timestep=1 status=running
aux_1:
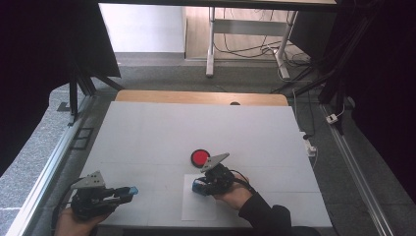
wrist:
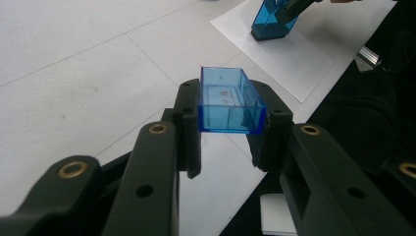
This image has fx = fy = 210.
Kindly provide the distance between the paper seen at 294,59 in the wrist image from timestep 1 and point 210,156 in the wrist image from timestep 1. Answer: Approx. 179mm.
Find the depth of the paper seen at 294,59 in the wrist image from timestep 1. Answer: Approx. 276mm.
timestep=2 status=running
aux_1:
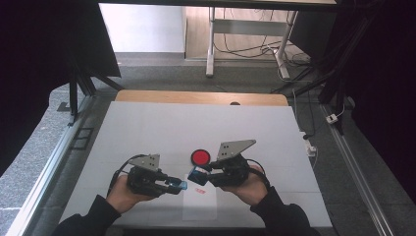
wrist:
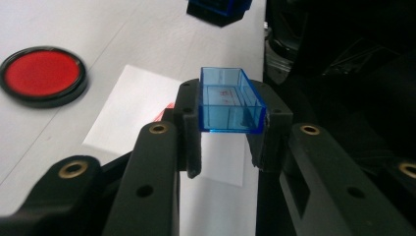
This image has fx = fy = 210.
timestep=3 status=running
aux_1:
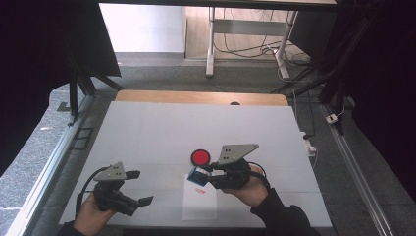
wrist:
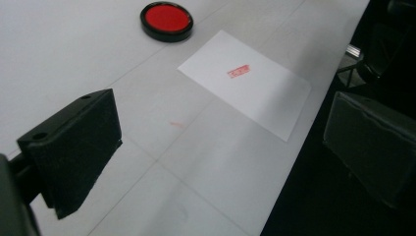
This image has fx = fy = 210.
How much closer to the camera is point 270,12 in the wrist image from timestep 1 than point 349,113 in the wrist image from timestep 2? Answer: 70mm.
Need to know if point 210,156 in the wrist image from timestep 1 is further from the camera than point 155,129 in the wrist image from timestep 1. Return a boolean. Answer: True
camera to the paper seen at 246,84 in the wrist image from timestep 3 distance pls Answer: Approx. 261mm.
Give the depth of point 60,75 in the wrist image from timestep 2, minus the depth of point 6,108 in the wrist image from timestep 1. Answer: 40mm.
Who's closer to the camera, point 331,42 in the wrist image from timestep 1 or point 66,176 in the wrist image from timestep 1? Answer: Point 66,176 in the wrist image from timestep 1.
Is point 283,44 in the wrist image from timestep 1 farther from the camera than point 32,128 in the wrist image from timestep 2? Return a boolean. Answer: True
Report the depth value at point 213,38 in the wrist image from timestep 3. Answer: Approx. 294mm.
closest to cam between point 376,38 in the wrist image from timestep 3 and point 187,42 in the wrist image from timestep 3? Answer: Point 187,42 in the wrist image from timestep 3.
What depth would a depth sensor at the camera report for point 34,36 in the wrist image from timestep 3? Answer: Approx. 235mm.
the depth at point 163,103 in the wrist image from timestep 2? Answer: Approx. 230mm.
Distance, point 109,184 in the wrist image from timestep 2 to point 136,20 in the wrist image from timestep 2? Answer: Approx. 279mm.
